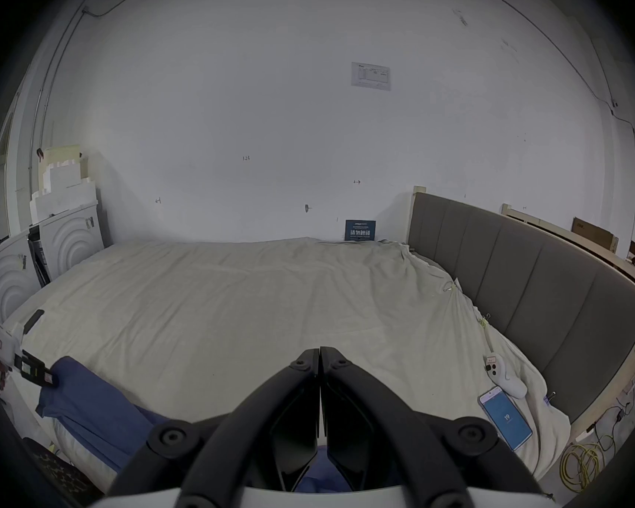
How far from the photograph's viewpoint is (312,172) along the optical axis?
3.568ft

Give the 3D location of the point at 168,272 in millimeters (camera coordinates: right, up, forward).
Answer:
(-617, -75, 732)

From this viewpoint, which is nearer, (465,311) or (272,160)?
(465,311)

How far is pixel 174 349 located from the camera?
393mm

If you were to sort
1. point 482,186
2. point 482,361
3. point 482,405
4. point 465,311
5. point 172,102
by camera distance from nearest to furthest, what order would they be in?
point 482,405, point 482,361, point 465,311, point 172,102, point 482,186

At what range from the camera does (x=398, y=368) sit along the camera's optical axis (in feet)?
1.237

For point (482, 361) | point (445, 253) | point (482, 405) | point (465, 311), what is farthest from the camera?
point (445, 253)

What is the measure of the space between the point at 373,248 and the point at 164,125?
1.473 meters

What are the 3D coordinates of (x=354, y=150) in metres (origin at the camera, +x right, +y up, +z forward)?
(0.199, 0.560, 1.045)

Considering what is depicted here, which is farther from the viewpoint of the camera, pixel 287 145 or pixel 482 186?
pixel 482 186

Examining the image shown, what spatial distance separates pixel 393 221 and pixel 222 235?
102.9cm

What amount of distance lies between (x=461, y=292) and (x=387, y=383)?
17.42 inches

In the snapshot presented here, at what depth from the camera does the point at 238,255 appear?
94.7 centimetres

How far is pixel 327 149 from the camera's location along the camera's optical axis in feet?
3.415

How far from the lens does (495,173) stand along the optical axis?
1057 millimetres

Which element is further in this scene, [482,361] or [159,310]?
[159,310]

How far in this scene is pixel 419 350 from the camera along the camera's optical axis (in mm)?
411

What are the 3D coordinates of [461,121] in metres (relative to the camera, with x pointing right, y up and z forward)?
(0.898, 0.844, 0.944)

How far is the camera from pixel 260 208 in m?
1.146

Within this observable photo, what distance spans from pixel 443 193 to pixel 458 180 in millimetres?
144

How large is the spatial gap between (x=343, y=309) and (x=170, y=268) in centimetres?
74.8

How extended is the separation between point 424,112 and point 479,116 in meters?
0.458

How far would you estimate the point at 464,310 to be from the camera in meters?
0.500
